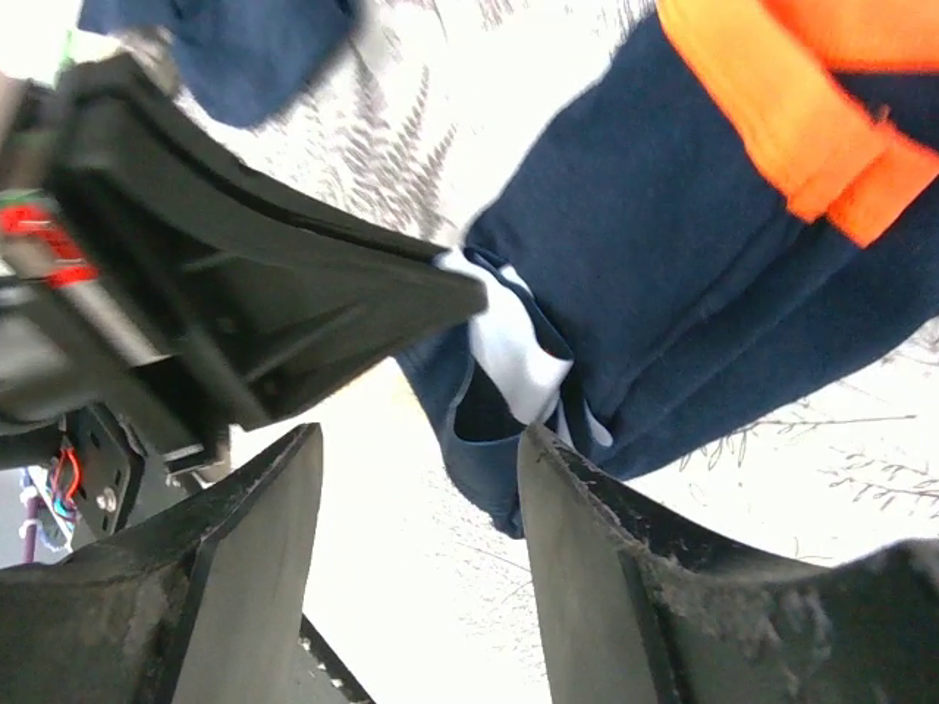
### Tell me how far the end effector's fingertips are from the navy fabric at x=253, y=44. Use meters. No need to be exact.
0.22 m from the fingertips.

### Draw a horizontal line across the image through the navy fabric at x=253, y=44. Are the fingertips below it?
Yes.

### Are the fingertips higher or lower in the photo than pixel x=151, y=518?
The fingertips are higher in the photo.

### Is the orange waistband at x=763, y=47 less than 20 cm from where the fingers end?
yes

